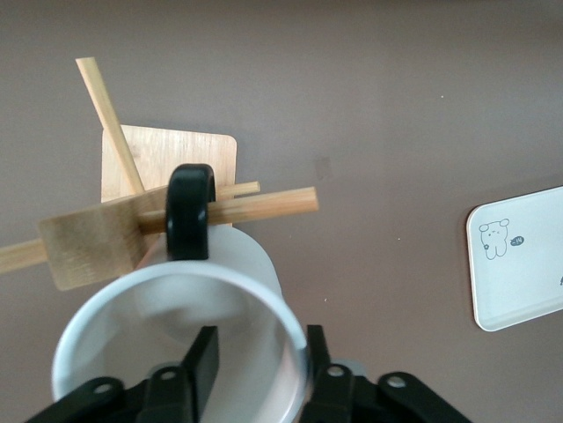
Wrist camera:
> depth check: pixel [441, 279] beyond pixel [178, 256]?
yes
